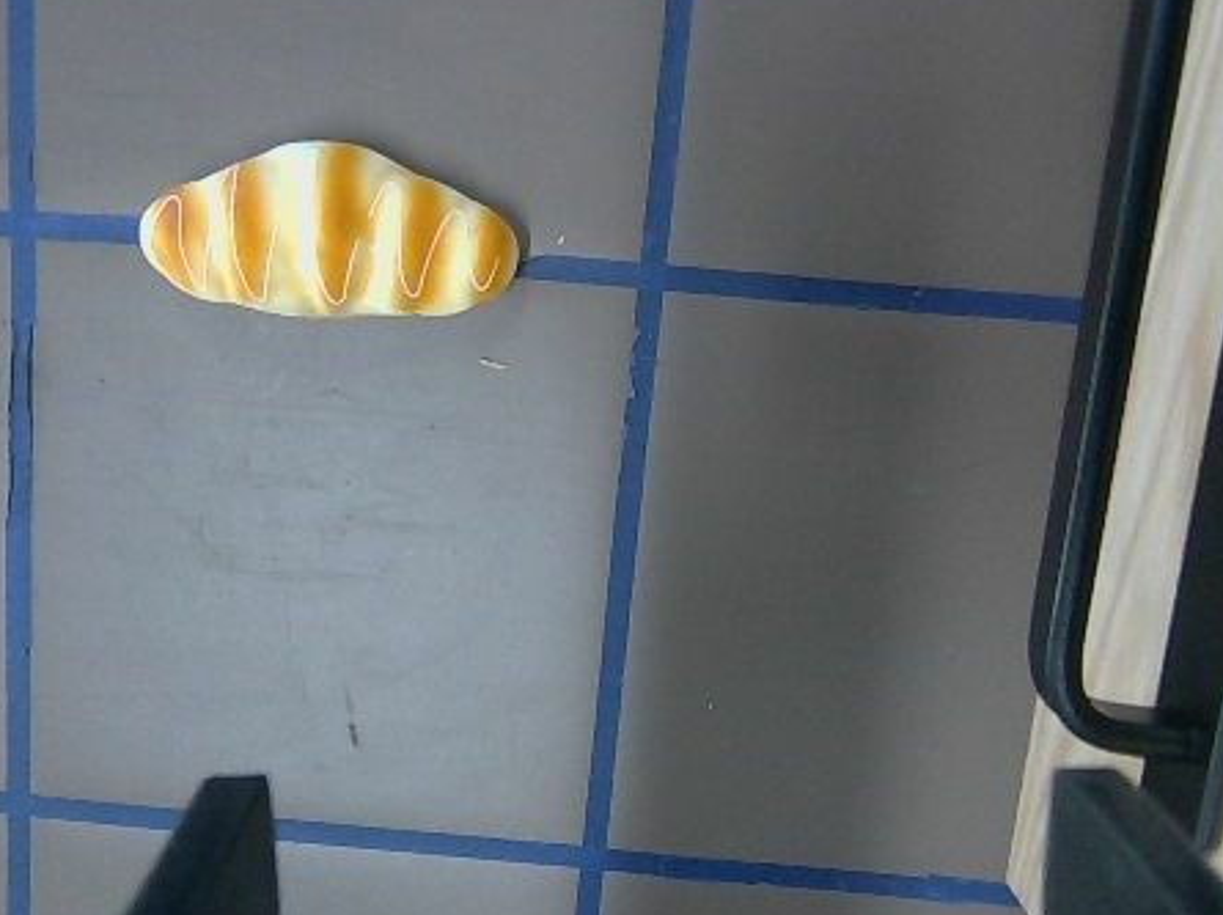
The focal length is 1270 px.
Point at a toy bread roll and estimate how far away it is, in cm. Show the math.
Pixel: (331, 234)
Edges: (138, 229), (515, 229)
Size in the image = 515 - 138 = 377 px
True size: about 14.0 cm
Depth = focal length * true size / size in the image = 1270 * 14.0 / 377 = 47.2 cm
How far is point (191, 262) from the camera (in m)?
0.47
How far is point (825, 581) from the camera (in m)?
0.49
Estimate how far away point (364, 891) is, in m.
0.52
